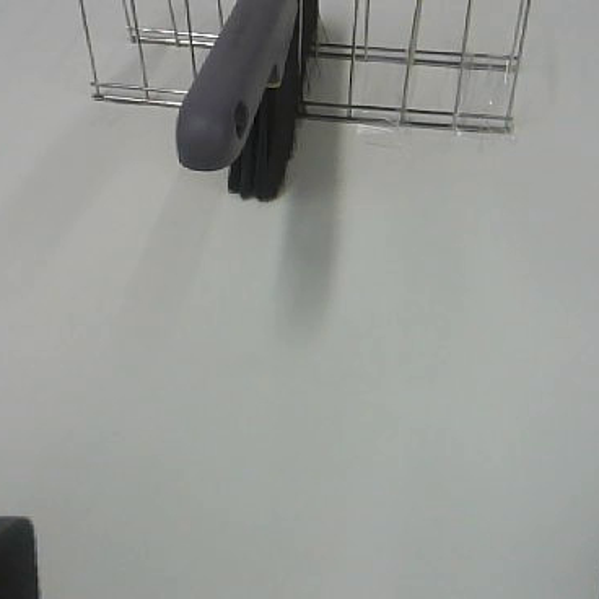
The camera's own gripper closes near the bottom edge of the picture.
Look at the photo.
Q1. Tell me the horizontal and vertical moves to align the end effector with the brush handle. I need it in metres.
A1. Left by 0.027 m, then up by 0.071 m

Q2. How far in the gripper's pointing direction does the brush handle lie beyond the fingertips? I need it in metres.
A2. 0.313 m

